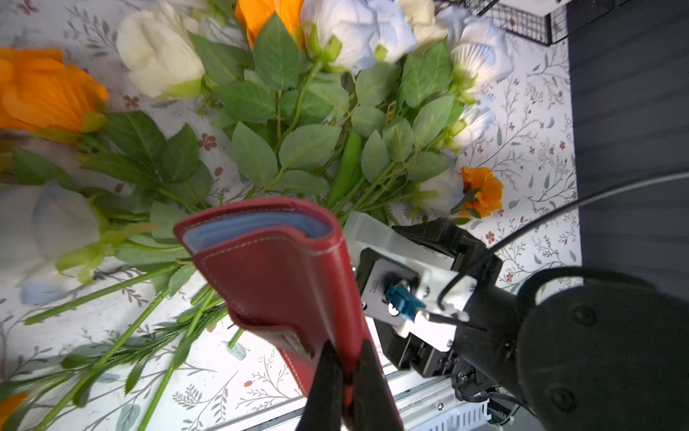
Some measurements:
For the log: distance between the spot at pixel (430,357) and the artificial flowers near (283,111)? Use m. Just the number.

0.230

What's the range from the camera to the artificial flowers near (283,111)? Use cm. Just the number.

23.0

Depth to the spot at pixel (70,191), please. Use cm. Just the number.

17.8

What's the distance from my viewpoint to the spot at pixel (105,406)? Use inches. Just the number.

8.2

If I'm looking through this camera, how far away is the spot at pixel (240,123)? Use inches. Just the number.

7.6

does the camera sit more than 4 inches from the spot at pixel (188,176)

Yes

